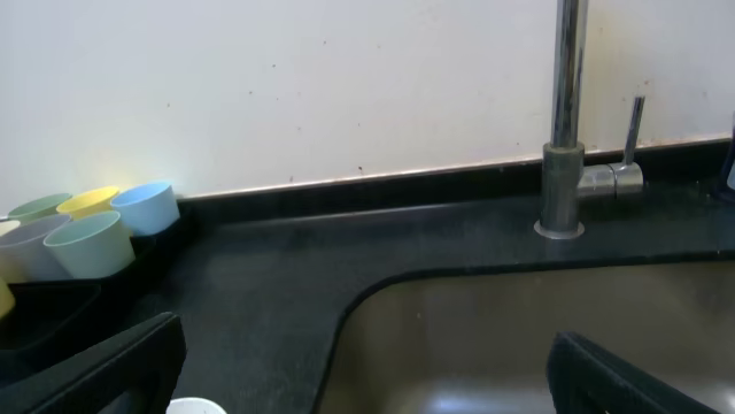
Only counting the approach direction, the tall metal faucet near (563, 138) is forward of the fingertip plane by 11.0 inches.
Compared with the jaws, the tall metal faucet near (563, 138) is off to the right.
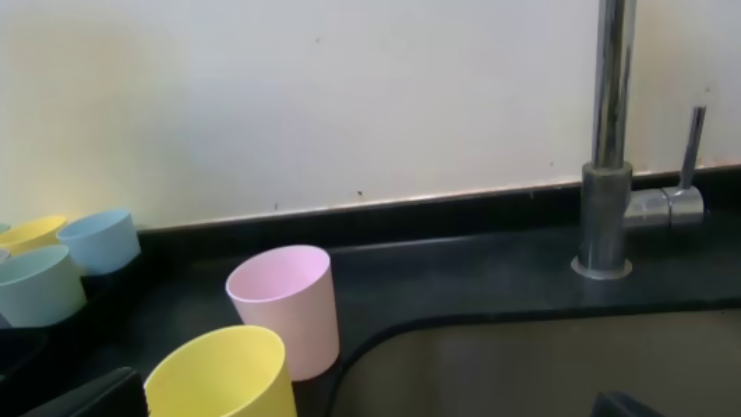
Only counting the approach direction, the pink cup is forward of the fingertip plane by 6.9 inches.
Compared with the jaws, the pink cup is off to the left.
